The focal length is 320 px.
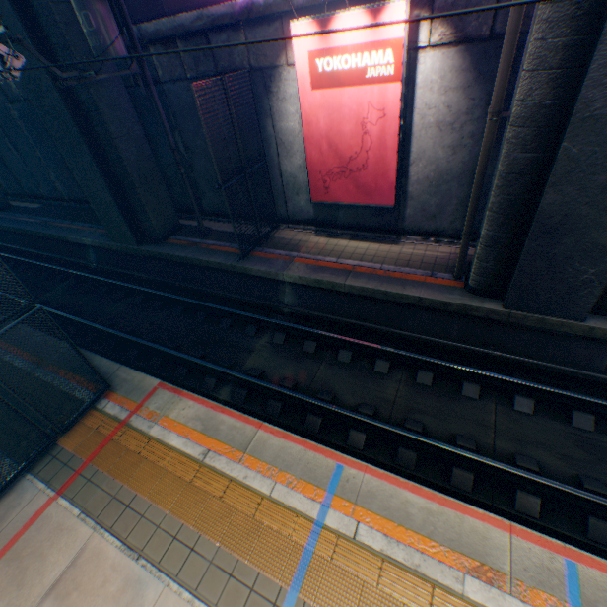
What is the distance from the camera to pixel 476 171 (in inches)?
262

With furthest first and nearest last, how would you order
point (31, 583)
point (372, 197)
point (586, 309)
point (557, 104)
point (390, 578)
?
point (372, 197) > point (586, 309) > point (557, 104) > point (31, 583) > point (390, 578)

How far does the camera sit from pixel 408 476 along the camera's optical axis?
6.20 metres

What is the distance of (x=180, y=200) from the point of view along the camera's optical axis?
44.7ft

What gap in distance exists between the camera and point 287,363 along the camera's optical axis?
852cm

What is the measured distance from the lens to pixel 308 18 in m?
7.18

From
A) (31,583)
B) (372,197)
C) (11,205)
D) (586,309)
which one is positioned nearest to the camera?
(31,583)

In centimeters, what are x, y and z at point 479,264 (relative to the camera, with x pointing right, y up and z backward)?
(412, 91, -740)

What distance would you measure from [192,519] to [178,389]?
8.62 feet

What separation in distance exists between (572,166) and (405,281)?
4108 millimetres

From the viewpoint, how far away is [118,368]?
295 inches

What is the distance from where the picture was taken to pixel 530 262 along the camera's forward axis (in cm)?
645

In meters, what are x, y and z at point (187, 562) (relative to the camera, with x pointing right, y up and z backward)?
(-1.63, -3.63, -4.42)

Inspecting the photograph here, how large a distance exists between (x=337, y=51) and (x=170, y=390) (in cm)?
855

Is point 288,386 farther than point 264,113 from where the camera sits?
No

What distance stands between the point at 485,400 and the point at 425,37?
8146 millimetres

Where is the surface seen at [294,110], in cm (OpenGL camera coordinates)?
(-28, 564, -923)

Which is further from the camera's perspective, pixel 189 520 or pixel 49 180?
pixel 49 180

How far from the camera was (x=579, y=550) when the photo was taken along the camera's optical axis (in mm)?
4011

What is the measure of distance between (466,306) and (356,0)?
7465mm

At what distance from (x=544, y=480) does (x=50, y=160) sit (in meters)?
22.3

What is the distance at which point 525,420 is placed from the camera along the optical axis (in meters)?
6.55

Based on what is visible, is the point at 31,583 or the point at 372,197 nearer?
the point at 31,583
